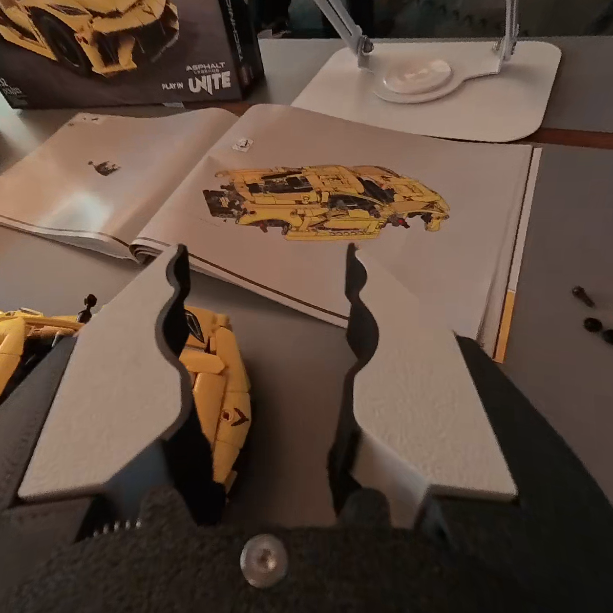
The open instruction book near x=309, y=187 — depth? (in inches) 12.3 in
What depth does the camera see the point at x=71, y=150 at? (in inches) 16.8 in
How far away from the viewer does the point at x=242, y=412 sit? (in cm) 19.4 cm
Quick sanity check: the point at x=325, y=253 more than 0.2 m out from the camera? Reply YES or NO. YES
